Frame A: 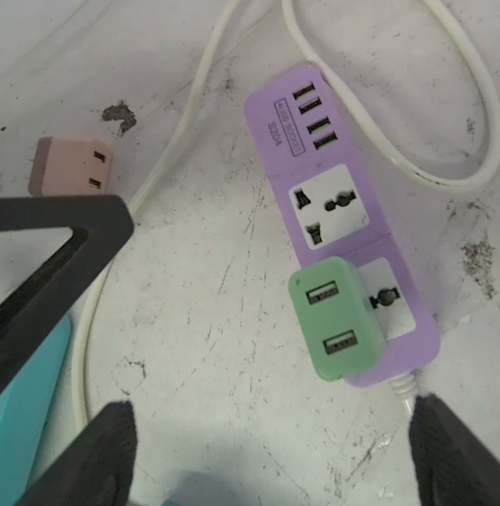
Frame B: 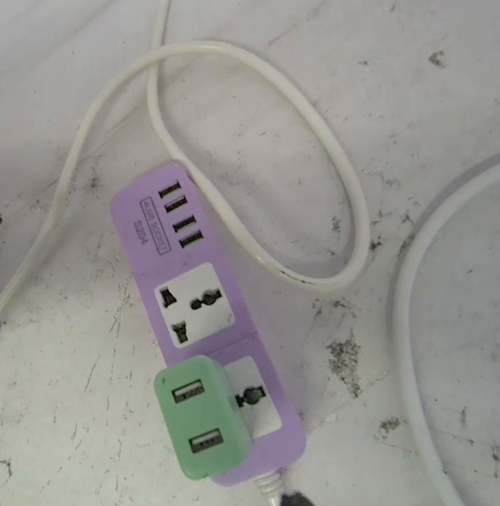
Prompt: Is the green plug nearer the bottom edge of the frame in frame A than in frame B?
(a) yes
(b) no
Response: (b) no

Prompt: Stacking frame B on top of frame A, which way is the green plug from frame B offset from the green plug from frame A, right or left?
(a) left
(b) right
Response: (a) left

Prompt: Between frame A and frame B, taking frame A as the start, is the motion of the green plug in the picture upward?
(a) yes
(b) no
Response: (b) no

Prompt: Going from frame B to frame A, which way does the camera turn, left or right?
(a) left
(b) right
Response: (a) left

